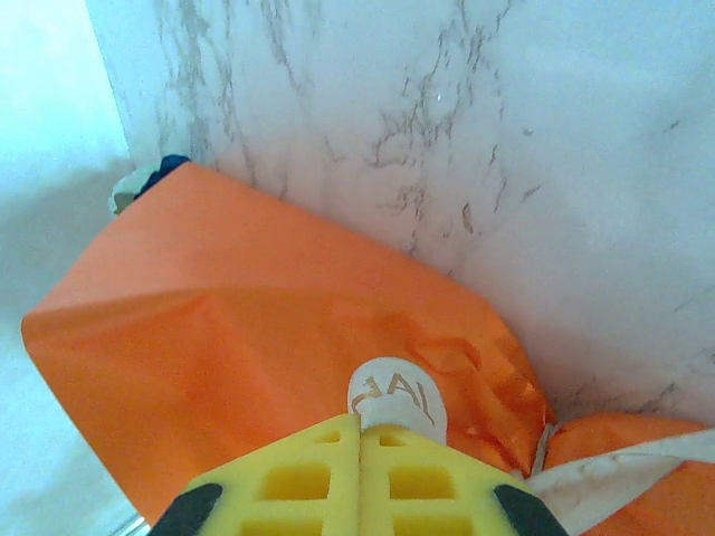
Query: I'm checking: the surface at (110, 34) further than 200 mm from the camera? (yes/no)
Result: Yes.
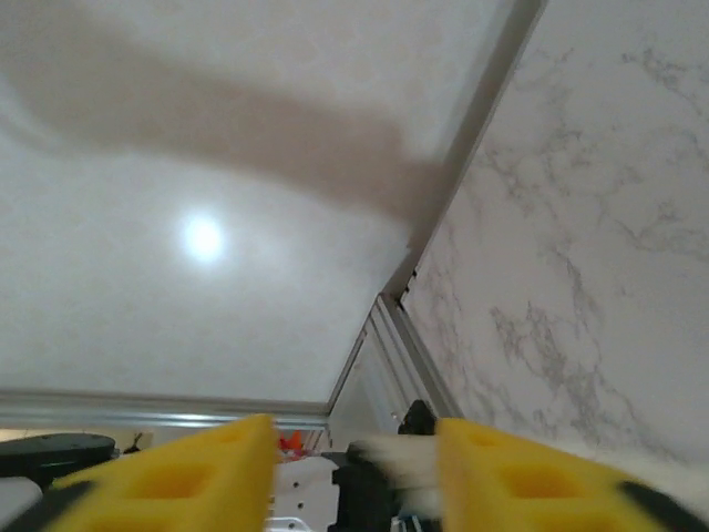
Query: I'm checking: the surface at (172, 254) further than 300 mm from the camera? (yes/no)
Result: Yes.
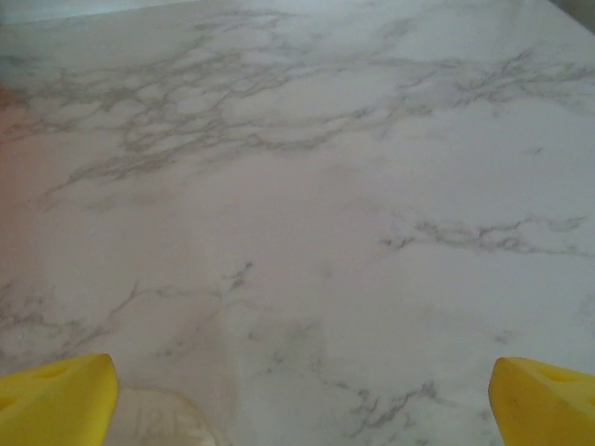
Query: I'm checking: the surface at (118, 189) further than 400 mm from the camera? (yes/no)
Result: No.
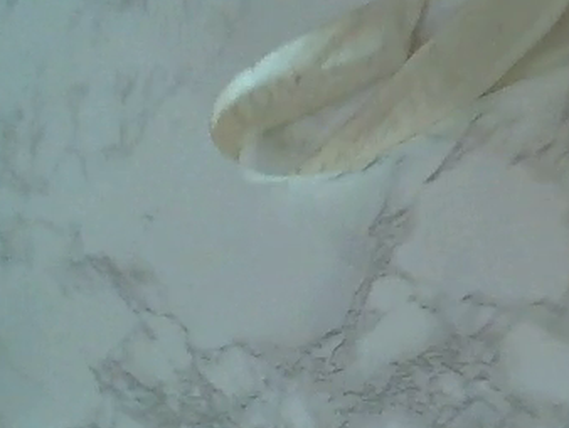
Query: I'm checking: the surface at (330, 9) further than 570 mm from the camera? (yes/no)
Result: No.
